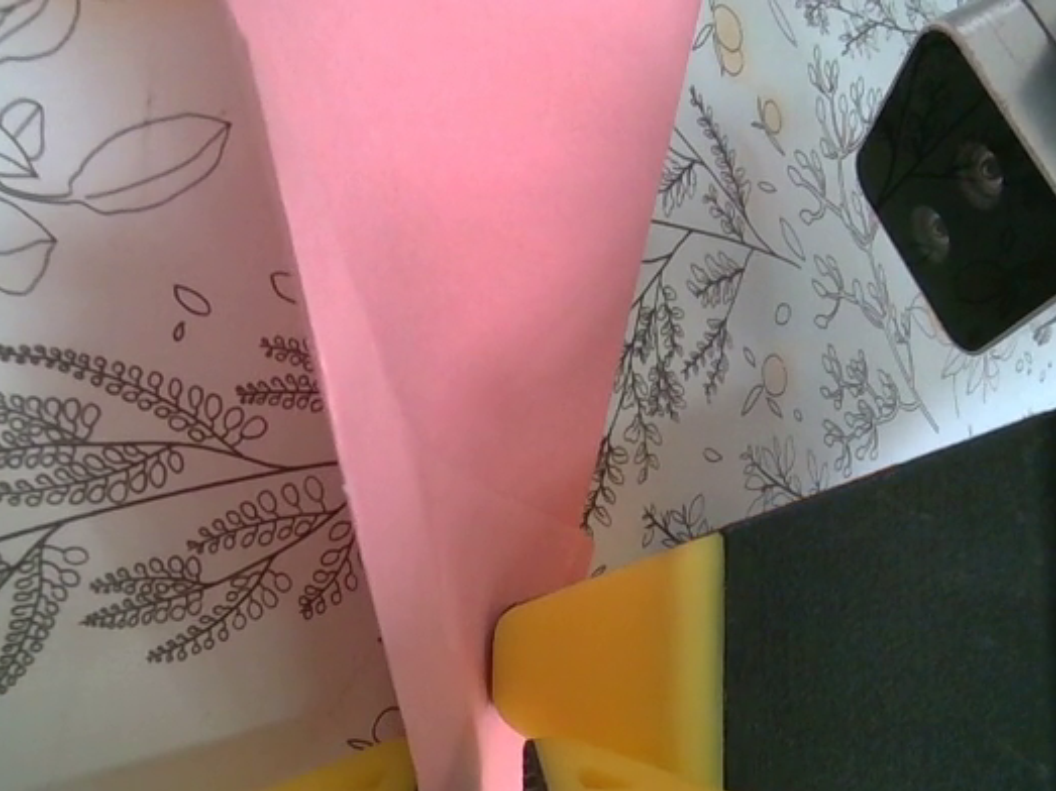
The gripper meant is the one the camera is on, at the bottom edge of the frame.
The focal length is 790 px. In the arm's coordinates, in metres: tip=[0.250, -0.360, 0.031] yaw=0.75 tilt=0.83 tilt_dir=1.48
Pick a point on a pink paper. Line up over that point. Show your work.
Pink paper: pixel (469, 146)
Where the gripper would land: (455, 762)
Error right in the picture ~ 0.007 m
Error up in the picture ~ 0.082 m
Picture right, in the arm's axes = (cos(yaw), sin(yaw)) = (cos(0.75), sin(0.75)) = (0.732, 0.682)
Picture up, in the arm's axes = (-sin(yaw), cos(yaw)) = (-0.682, 0.732)
Move = error right * picture right + error up * picture up = 0.007 * (0.732, 0.682) + 0.082 * (-0.682, 0.732) = (-0.051, 0.065) m
New position = tip + move = (0.250, -0.360) + (-0.051, 0.065) = (0.199, -0.295) m
Distance to move = sqrt((-0.051)**2 + 0.065**2) = 0.083 m
Lined up to begin with (within 0.02 m)? 0.083 >= 0.02, so no
